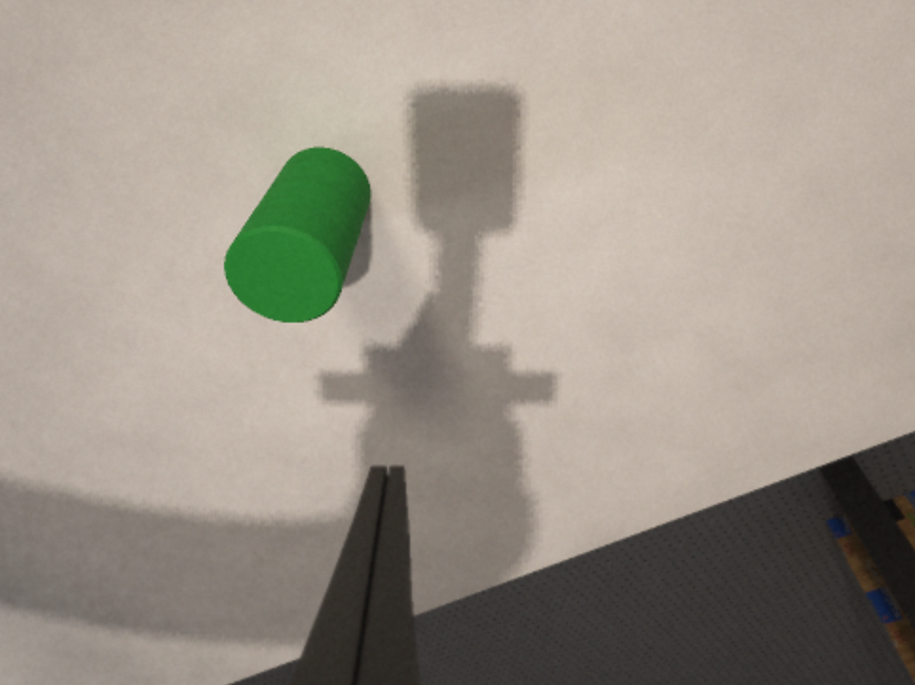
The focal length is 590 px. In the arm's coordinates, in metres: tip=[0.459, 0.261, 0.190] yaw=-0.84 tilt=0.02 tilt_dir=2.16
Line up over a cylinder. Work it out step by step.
Cylinder: at (300, 238)
Going straight down, the gripper lands at: (436, 155)
Offset right in the image ≈ -0.033 m
Offset up in the image ≈ 0.000 m
Image right, in the arm's axes = (cos(yaw), sin(yaw)) = (cos(-0.84), sin(-0.84)) = (0.667, -0.745)
Image up, in the arm's axes = (-sin(yaw), cos(yaw)) = (0.745, 0.667)
Move = offset right × image right + offset up × image up = -0.033 × (0.667, -0.745) + 0.000 × (0.745, 0.667) = (-0.022, 0.025) m
New position = tip + move = (0.459, 0.261) + (-0.022, 0.025) = (0.437, 0.286) m
Distance to move = √((-0.022)² + 0.025²) = 0.033 m
Lined up before the move (within 0.02 m)? 0.033 ≥ 0.02, so no
